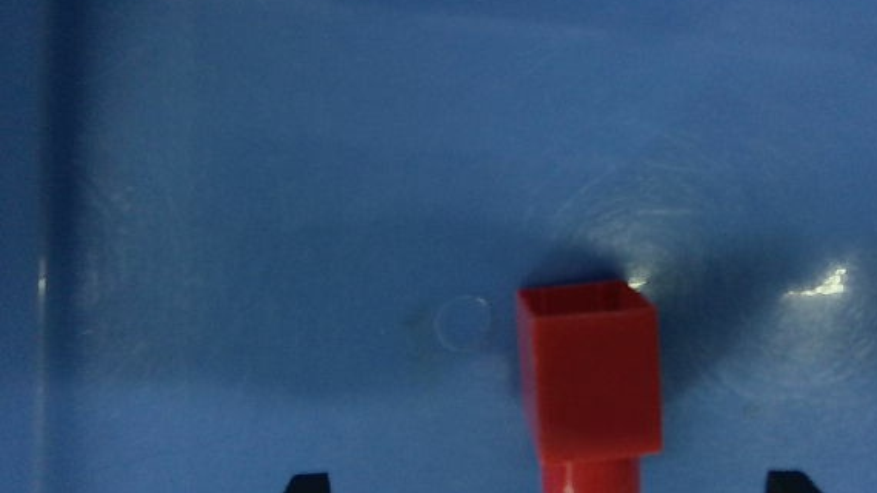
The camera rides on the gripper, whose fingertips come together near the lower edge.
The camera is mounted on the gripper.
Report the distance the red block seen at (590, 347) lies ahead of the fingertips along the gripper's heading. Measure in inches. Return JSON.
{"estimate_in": 0.7}

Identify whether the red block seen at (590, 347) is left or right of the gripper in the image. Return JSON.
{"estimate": "right"}

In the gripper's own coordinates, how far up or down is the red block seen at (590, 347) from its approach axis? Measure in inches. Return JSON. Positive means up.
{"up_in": 1.0}

